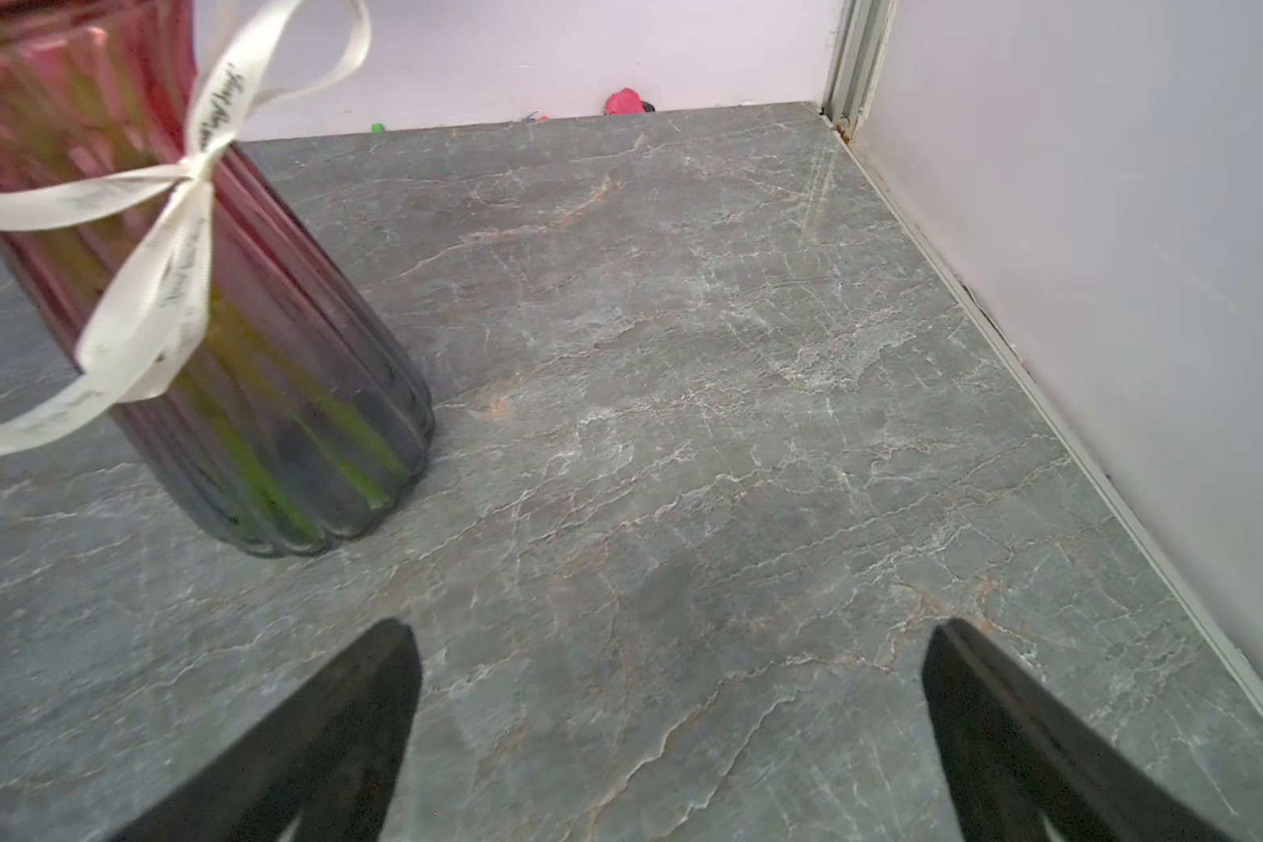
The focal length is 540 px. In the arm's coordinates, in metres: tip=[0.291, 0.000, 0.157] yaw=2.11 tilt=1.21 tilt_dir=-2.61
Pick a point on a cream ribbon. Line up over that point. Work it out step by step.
Cream ribbon: at (147, 324)
Going straight down, the gripper lands at: (657, 775)
Gap right in the image: about -0.138 m
Gap up in the image: about 0.071 m
Image right, in the arm's axes = (cos(yaw), sin(yaw)) = (cos(2.11), sin(2.11)) = (-0.513, 0.858)
Image up, in the arm's axes = (-sin(yaw), cos(yaw)) = (-0.858, -0.513)
Move = gap right * image right + gap up * image up = -0.138 * (-0.513, 0.858) + 0.071 * (-0.858, -0.513) = (0.010, -0.155) m
New position = tip + move = (0.291, 0.000) + (0.010, -0.155) = (0.301, -0.155) m
Length of the move = sqrt(0.010^2 + (-0.155)^2) = 0.155 m
Lined up to begin with (within 0.02 m)? 0.155 >= 0.02, so no
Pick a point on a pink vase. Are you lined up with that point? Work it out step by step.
Pink vase: at (46, 50)
Going straight down, the gripper lands at: (657, 775)
Gap right in the image: about -0.129 m
Gap up in the image: about 0.085 m
Image right, in the arm's axes = (cos(yaw), sin(yaw)) = (cos(2.11), sin(2.11)) = (-0.513, 0.858)
Image up, in the arm's axes = (-sin(yaw), cos(yaw)) = (-0.858, -0.513)
Move = gap right * image right + gap up * image up = -0.129 * (-0.513, 0.858) + 0.085 * (-0.858, -0.513) = (-0.007, -0.154) m
New position = tip + move = (0.291, 0.000) + (-0.007, -0.154) = (0.284, -0.154) m
Length of the move = sqrt((-0.007)^2 + (-0.154)^2) = 0.154 m
Lined up (within 0.02 m)? 0.154 >= 0.02, so no
